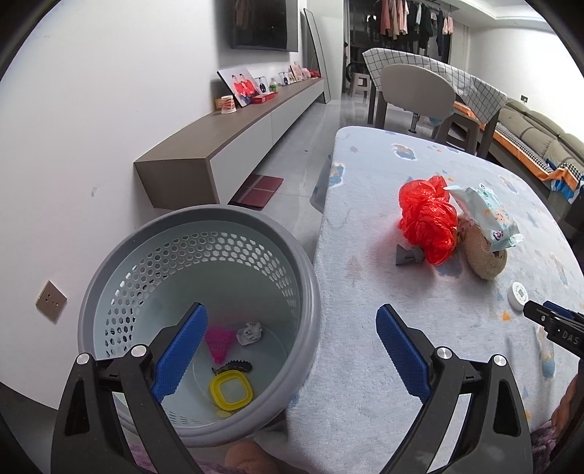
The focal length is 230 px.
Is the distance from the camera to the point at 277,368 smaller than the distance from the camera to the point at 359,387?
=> no
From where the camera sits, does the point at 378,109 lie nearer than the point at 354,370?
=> no
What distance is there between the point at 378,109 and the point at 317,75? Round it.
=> ~1.74 m
